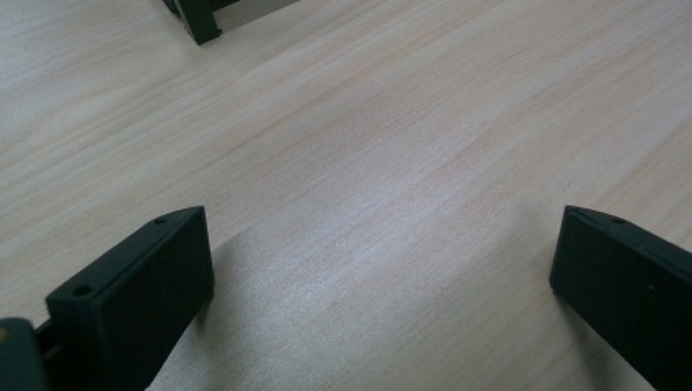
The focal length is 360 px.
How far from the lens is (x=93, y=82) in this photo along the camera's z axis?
6.50 inches

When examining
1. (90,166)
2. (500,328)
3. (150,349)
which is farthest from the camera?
(90,166)

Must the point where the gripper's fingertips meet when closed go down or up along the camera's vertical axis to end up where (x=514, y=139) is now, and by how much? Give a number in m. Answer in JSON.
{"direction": "up", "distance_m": 0.031}

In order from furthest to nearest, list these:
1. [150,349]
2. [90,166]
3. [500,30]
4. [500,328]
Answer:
[500,30] > [90,166] > [500,328] > [150,349]

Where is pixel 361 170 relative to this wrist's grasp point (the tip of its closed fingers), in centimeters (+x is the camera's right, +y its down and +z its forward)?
(-0.4, -1.6, 1.1)

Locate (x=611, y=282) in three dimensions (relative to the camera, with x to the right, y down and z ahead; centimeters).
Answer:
(5.8, 1.9, 7.7)

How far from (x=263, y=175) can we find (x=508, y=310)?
0.087 metres

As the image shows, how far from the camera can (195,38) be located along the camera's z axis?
0.575 feet

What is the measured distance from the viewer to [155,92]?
0.162 meters

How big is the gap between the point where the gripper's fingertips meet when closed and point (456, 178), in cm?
4.0

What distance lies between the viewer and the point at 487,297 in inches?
3.74

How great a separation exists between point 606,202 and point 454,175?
4.9 cm

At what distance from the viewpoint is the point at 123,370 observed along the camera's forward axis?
0.192 feet

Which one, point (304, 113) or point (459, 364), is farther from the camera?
point (304, 113)

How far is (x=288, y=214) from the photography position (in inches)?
4.42

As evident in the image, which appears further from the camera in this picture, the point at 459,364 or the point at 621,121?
the point at 621,121

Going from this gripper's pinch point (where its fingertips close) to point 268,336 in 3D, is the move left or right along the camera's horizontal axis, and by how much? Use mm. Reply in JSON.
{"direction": "left", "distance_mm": 29}

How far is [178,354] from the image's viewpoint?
89 millimetres

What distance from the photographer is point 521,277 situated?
9.8 centimetres

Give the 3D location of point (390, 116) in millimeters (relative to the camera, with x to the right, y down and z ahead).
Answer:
(19, -33, 148)

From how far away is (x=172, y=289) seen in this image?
0.074m

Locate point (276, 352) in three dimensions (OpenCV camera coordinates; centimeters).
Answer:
(-1.7, 3.9, 8.9)

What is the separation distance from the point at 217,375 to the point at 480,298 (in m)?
0.070

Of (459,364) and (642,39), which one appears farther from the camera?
(642,39)

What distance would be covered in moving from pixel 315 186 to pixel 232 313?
0.047 metres

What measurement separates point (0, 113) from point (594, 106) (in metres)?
0.261

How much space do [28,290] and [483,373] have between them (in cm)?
12.6
